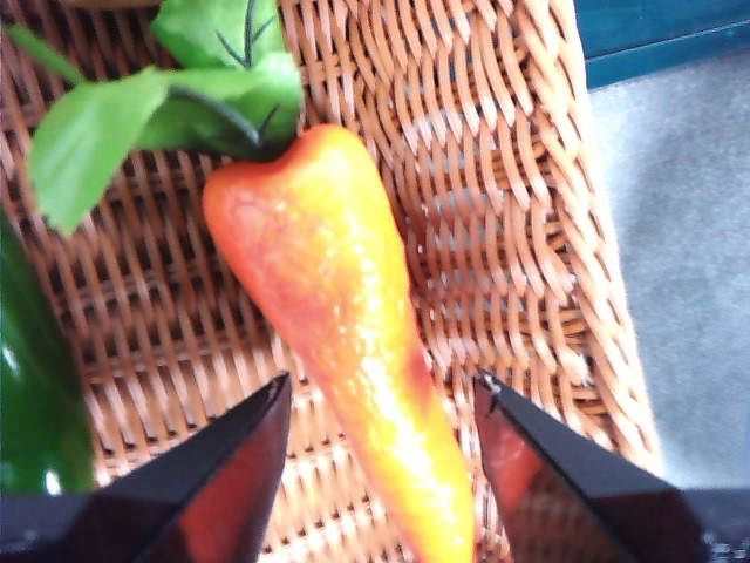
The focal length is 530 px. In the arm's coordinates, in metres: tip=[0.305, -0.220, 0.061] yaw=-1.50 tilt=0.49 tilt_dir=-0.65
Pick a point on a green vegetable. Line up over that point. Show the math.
Green vegetable: at (36, 399)
Going straight down, the gripper lands at: (338, 376)
Gap right in the image ~ -0.074 m
Gap up in the image ~ 0.005 m (as if seen from straight overhead; perspective puts the point's pixel below the landing spot)
Image right, in the arm's axes = (cos(yaw), sin(yaw)) = (cos(-1.50), sin(-1.50)) = (0.071, -0.997)
Image up, in the arm's axes = (-sin(yaw), cos(yaw)) = (0.997, 0.071)
Move = gap right * image right + gap up * image up = -0.074 * (0.071, -0.997) + 0.005 * (0.997, 0.071) = (0.000, 0.074) m
Goal = tip + move = (0.305, -0.220) + (0.000, 0.074) = (0.305, -0.146) m
Distance to move = sqrt(0.000**2 + 0.074**2) = 0.074 m
Lined up before the move (within 0.02 m)? 0.074 >= 0.02, so no
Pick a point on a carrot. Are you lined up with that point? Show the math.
Carrot: at (334, 317)
Going straight down, the gripper lands at: (338, 376)
Gap right in the image ~ -0.012 m
Gap up in the image ~ 0.022 m
Image right, in the arm's axes = (cos(yaw), sin(yaw)) = (cos(-1.50), sin(-1.50)) = (0.071, -0.997)
Image up, in the arm's axes = (-sin(yaw), cos(yaw)) = (0.997, 0.071)
Move = gap right * image right + gap up * image up = -0.012 * (0.071, -0.997) + 0.022 * (0.997, 0.071) = (0.021, 0.014) m
Goal = tip + move = (0.305, -0.220) + (0.021, 0.014) = (0.326, -0.206) m
Distance to move = sqrt(0.021**2 + 0.014**2) = 0.025 m
Lined up (within 0.02 m)? 0.025 >= 0.02, so no
